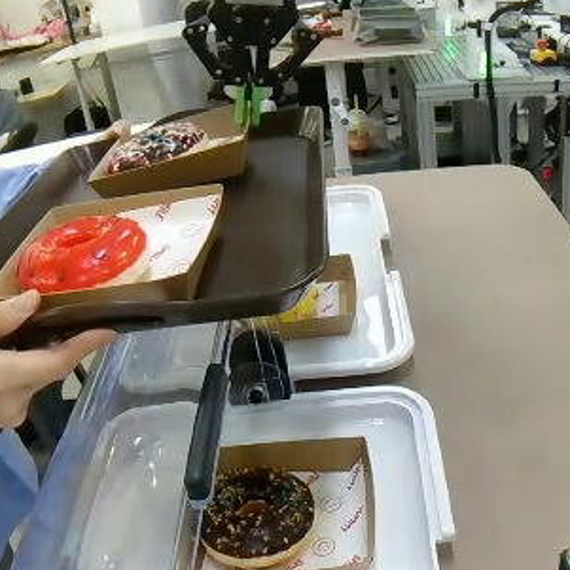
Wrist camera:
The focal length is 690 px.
Operator: The chocolate donut at (260,510) — how wide is it in reality?
[1] 8 centimeters [2] 4 centimeters
Robot: 1
